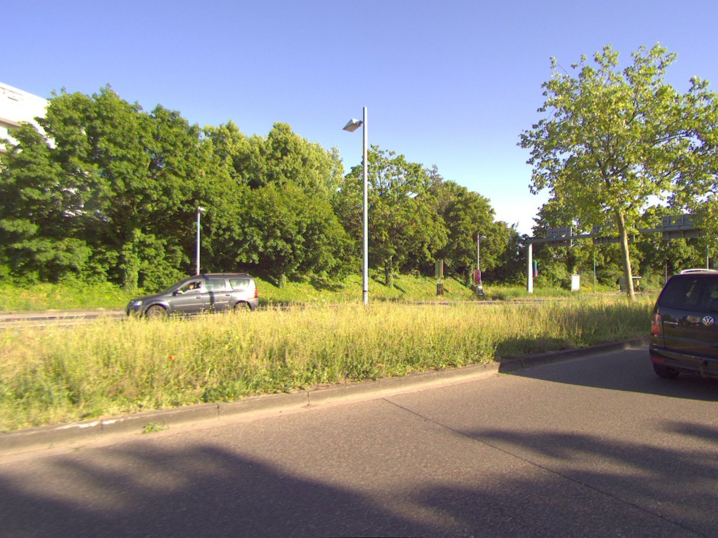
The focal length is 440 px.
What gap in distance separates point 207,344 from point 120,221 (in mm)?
29122

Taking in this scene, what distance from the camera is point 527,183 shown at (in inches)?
758

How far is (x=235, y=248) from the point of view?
3241 centimetres

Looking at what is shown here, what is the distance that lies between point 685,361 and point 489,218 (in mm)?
45401

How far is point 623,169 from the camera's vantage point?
56.4 ft

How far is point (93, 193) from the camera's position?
25.3 meters

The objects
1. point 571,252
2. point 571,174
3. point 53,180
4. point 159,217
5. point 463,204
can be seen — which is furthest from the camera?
point 571,252

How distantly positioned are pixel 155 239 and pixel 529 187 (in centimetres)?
2466

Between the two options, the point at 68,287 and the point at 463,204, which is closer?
the point at 68,287

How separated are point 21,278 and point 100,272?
4.08 meters

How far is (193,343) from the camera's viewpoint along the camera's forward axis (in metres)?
6.39

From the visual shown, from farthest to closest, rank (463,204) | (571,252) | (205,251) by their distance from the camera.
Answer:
1. (571,252)
2. (463,204)
3. (205,251)

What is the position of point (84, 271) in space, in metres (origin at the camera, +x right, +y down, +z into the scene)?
(-18.09, 0.13, 29.96)

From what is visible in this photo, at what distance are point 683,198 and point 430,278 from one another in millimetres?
24611

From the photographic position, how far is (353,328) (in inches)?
258

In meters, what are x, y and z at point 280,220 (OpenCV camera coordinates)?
(-5.51, -3.25, 31.37)

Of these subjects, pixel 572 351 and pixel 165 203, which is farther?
pixel 165 203

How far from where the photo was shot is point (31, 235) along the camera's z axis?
26.8 meters

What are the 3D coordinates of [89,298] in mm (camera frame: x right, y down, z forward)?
(-15331, 1644, 25881)

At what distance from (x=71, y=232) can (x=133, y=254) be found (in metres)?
7.04

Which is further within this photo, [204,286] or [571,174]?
[571,174]

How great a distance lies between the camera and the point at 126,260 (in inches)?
1180

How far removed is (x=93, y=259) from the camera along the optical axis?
29906mm
